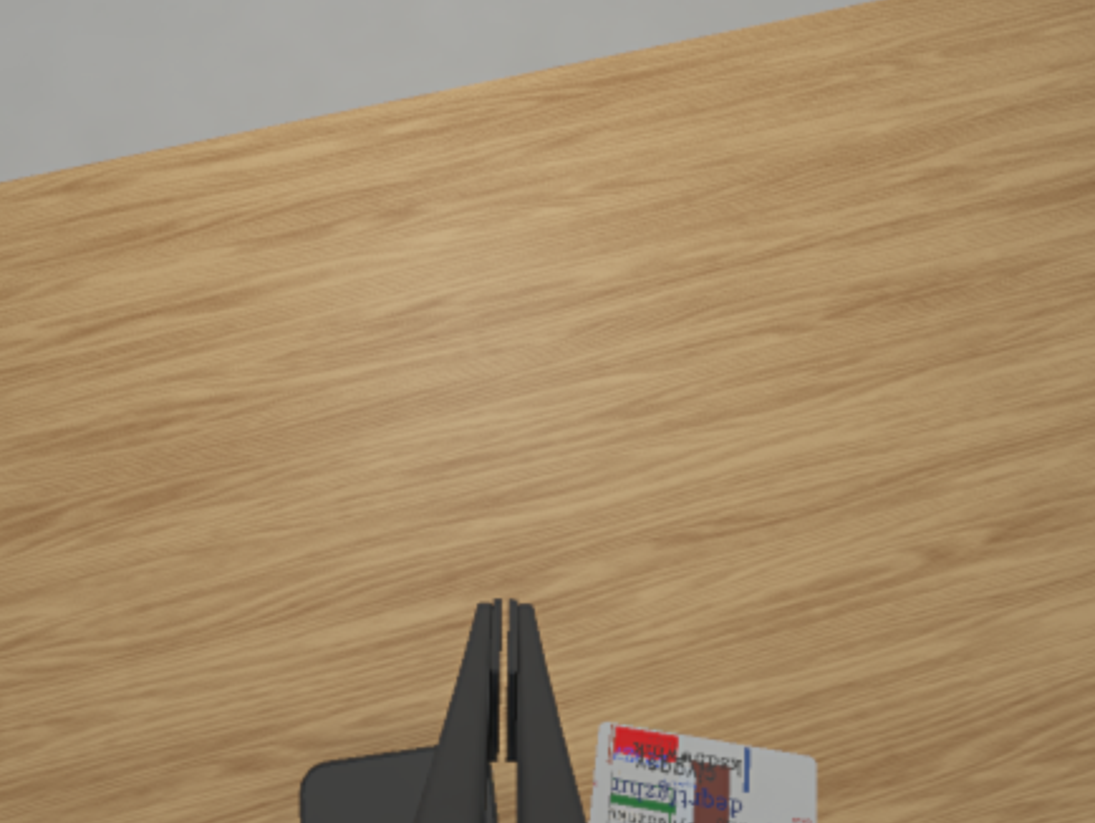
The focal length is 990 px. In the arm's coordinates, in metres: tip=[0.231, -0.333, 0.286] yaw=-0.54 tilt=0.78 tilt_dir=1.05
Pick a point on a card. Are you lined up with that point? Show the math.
Card: at (705, 816)
Spot straight below the gripper: (513, 760)
Gap right in the picture ≈ 0.074 m
Gap up in the picture ≈ -0.017 m
Picture right, in the arm's axes = (cos(yaw), sin(yaw)) = (cos(-0.54), sin(-0.54)) = (0.858, -0.514)
Picture up, in the arm's axes = (-sin(yaw), cos(yaw)) = (0.514, 0.858)
Move = gap right · picture right + gap up · picture up = 0.074 · (0.858, -0.514) + (-0.017) · (0.514, 0.858) = (0.055, -0.053) m
New position = tip + move = (0.231, -0.333) + (0.055, -0.053) = (0.286, -0.386) m
Distance to move = √(0.055² + (-0.053)²) = 0.076 m
Lined up (within 0.02 m)? 0.076 ≥ 0.02, so no
